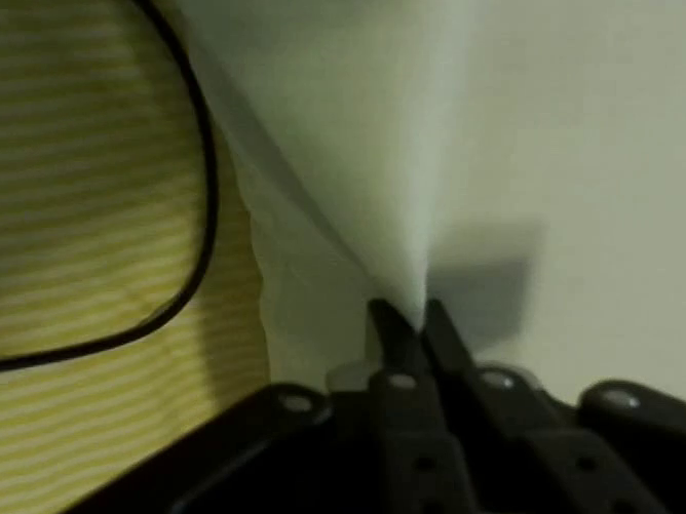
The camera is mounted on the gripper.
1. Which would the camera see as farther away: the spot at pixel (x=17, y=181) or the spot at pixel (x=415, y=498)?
The spot at pixel (x=17, y=181) is the more distant one.
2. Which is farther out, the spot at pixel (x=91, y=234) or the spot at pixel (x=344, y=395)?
The spot at pixel (x=91, y=234) is farther.
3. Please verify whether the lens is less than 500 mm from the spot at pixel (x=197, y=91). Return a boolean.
true
